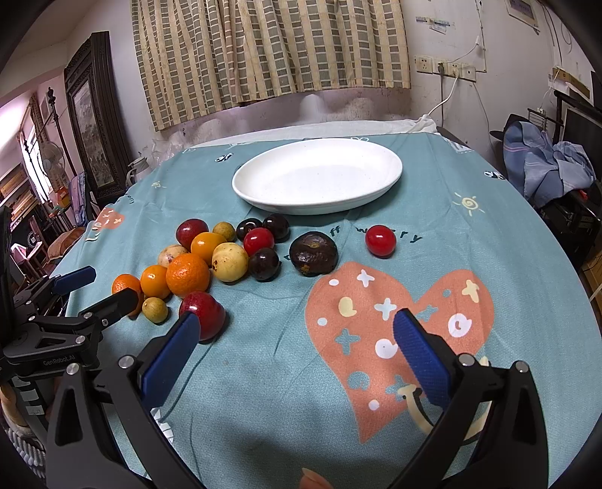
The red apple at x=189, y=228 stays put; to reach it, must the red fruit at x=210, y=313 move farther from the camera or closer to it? Farther.
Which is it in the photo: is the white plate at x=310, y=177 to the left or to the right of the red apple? Right.
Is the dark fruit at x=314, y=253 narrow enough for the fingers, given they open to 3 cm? No.
